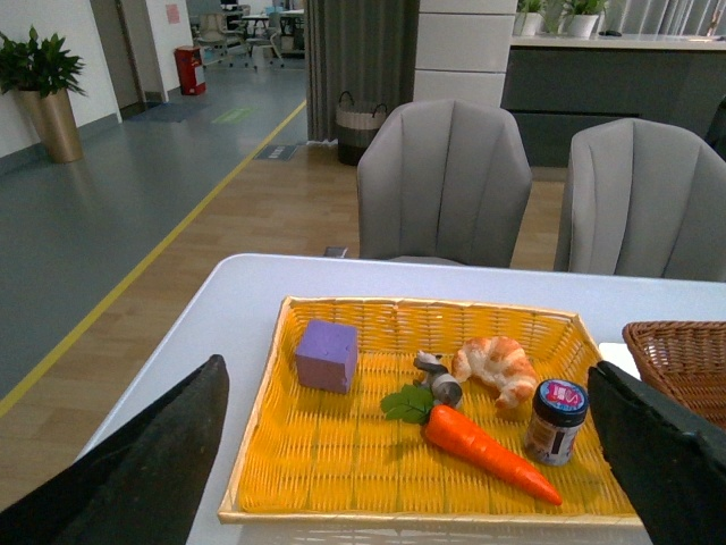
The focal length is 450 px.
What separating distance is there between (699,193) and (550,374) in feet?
2.454

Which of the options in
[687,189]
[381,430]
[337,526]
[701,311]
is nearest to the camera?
[337,526]

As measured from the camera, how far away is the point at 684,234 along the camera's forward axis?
41.45 inches

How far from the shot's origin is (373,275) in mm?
809

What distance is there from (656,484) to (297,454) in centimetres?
42.9

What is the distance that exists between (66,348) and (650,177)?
2068 millimetres

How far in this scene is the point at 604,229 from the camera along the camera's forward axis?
1038mm

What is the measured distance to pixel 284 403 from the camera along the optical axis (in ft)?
1.642

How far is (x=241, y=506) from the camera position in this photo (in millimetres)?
375

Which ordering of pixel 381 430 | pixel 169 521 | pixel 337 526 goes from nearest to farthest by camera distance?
pixel 169 521 → pixel 337 526 → pixel 381 430

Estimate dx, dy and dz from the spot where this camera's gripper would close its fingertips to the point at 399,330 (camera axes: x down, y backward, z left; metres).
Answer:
(0.047, -0.496, -0.041)

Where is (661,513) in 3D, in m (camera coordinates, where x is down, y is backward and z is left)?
(0.042, -0.079, -0.053)

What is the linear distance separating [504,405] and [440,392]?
0.244 ft

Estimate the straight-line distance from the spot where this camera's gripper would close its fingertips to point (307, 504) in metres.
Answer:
0.376

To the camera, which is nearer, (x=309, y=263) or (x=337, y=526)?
(x=337, y=526)

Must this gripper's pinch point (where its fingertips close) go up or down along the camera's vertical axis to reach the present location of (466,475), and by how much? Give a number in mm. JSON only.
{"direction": "down", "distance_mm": 175}

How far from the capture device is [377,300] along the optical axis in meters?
0.592

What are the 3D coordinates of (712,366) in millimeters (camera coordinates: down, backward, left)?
(112, -574, -450)

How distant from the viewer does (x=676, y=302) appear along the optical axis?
0.745 m

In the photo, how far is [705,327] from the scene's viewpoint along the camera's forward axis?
570mm

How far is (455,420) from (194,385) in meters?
0.418

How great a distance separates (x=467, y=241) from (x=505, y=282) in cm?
43.8

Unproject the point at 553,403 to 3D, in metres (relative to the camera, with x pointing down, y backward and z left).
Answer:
(0.118, -0.424, -0.180)

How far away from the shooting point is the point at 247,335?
2.168 ft

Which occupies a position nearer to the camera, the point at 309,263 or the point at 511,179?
the point at 309,263

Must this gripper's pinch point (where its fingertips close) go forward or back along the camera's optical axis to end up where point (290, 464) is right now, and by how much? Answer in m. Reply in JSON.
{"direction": "forward", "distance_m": 0.353}

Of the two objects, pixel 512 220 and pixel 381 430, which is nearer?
pixel 381 430
